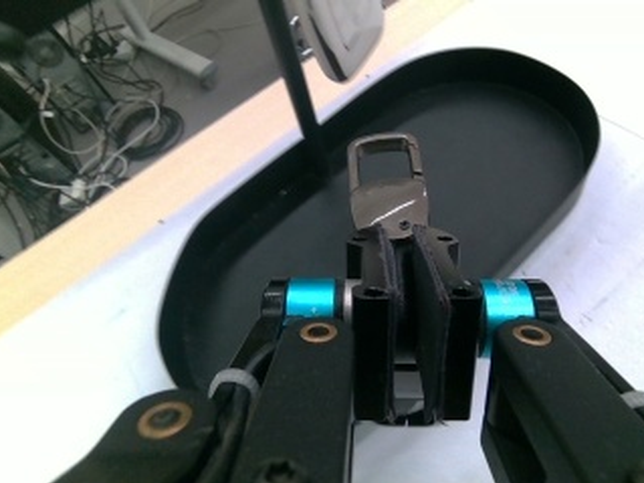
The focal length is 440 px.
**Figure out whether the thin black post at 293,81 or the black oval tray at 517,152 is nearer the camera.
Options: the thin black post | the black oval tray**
the thin black post

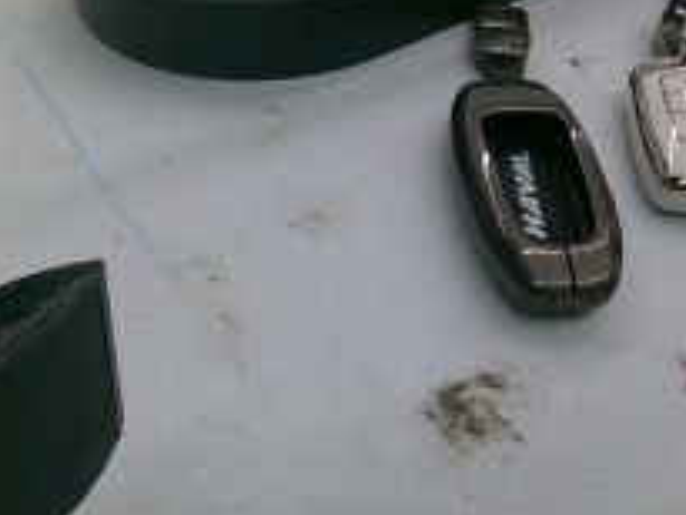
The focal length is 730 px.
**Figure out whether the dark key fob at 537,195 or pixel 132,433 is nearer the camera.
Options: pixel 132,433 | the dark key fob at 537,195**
pixel 132,433

